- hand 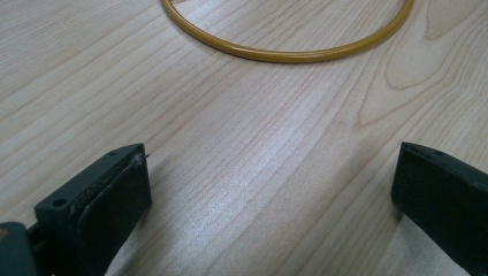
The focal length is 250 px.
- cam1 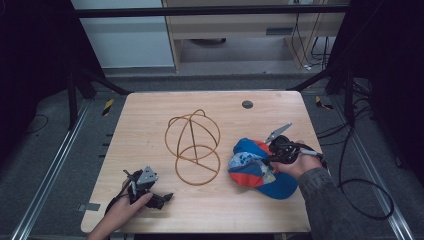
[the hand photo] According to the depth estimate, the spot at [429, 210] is 68 millimetres from the camera.
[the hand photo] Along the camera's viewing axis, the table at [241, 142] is 105 millimetres out.
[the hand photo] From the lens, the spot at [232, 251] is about 87 millimetres away.
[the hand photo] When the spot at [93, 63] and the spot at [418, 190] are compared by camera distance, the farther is the spot at [93, 63].
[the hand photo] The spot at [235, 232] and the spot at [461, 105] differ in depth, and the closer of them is the spot at [235, 232].
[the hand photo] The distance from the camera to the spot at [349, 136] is 106 millimetres.
